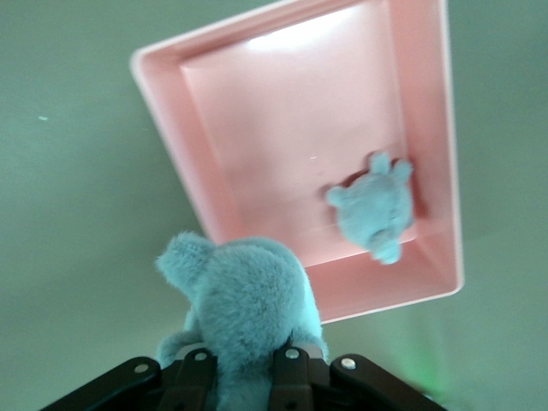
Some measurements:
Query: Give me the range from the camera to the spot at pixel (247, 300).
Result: Somewhere near 11.9 centimeters.
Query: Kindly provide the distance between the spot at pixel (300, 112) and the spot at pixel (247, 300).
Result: About 28.6 centimeters.
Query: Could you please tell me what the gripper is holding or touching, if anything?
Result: A fuzzy light blue plush toy
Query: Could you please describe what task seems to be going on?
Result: Putting plush toys into a pink bin
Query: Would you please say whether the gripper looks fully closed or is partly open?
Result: Partly open, around an object
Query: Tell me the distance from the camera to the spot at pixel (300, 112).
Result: Approximately 36.7 centimeters.
